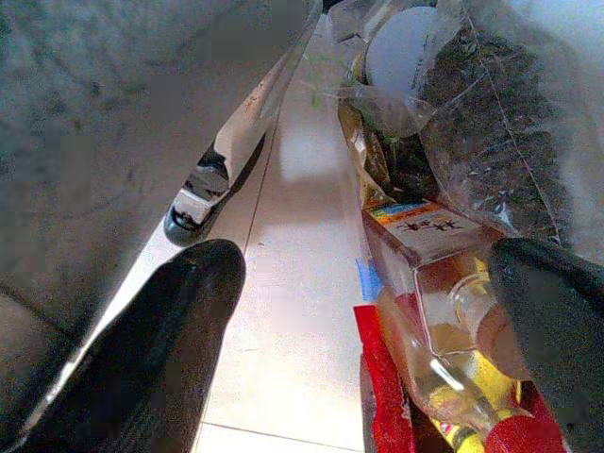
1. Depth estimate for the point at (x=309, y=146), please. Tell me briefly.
The distance from the camera to the point at (x=309, y=146) is 578 mm.
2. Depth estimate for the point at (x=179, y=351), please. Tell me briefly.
The distance from the camera to the point at (x=179, y=351) is 64 mm.
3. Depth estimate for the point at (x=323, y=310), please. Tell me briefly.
The distance from the camera to the point at (x=323, y=310) is 600 mm.
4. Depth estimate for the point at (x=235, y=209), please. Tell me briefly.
The distance from the camera to the point at (x=235, y=209) is 580 mm.
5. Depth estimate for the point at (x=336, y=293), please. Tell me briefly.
The distance from the camera to the point at (x=336, y=293) is 602 mm.
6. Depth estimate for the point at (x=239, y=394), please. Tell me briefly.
The distance from the camera to the point at (x=239, y=394) is 607 mm.
